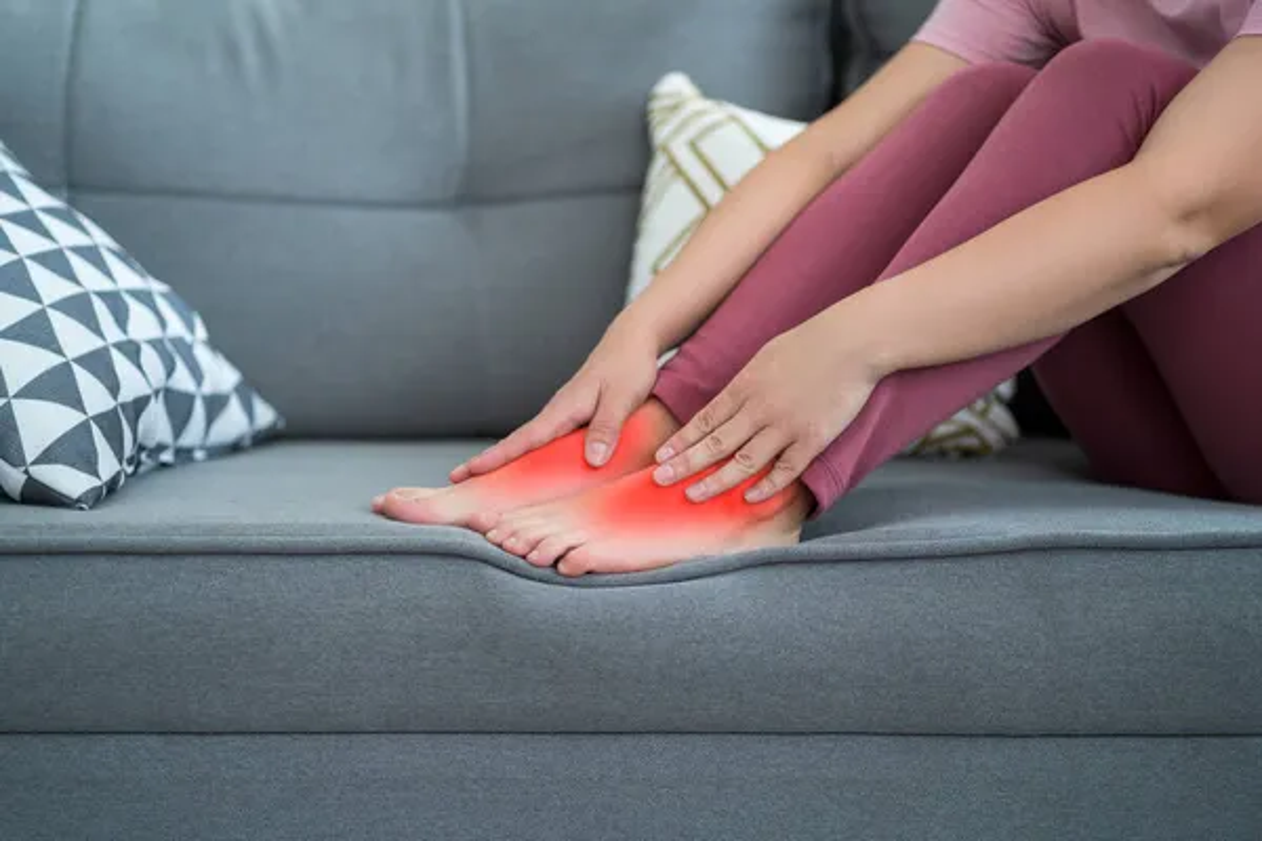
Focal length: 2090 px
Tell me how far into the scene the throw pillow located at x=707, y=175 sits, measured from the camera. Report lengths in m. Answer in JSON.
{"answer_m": 1.8}
